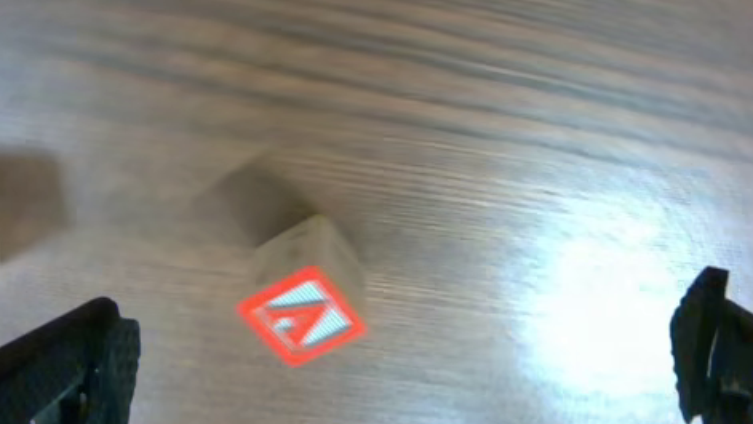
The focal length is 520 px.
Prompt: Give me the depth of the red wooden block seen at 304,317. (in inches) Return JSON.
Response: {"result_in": 6.2}

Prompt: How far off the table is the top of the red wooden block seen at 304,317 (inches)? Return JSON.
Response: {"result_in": 1.3}

